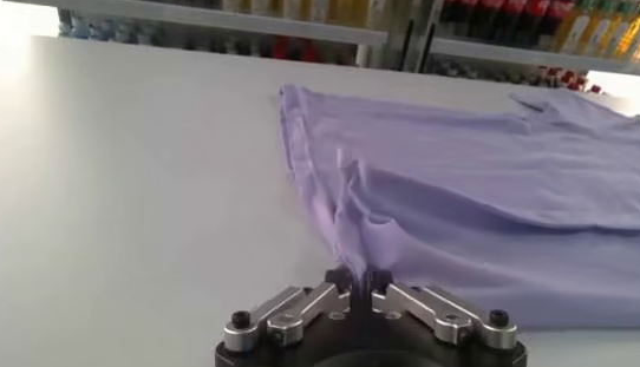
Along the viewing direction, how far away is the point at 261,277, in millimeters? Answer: 225 millimeters from the camera.
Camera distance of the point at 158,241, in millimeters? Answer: That's 236 millimeters.
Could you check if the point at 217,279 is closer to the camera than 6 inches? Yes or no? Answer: no
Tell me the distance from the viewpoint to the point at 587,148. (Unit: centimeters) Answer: 43.9 centimeters.
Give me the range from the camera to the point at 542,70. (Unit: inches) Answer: Estimated at 54.6 inches.
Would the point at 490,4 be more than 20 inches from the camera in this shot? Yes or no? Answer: yes
